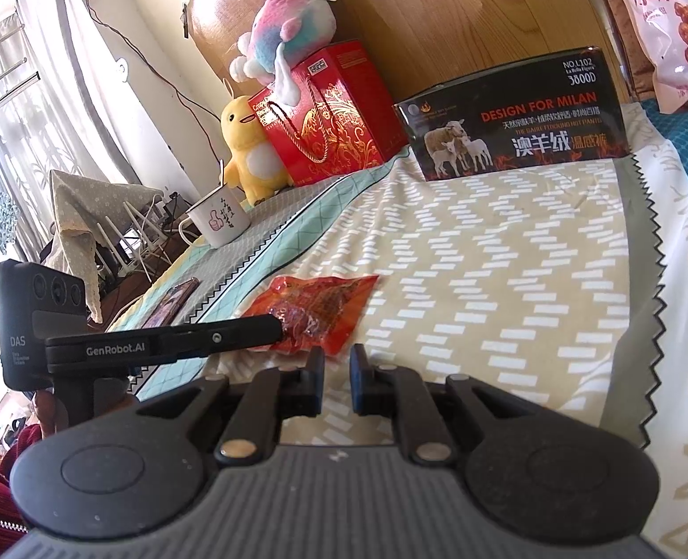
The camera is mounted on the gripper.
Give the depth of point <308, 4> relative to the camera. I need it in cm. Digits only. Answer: 35.3
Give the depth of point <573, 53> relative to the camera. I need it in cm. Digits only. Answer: 15.2
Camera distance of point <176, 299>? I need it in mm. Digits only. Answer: 408
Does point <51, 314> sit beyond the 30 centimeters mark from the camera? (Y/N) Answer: N
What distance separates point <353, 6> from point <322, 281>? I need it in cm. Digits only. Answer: 45.6
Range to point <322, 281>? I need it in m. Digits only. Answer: 0.235
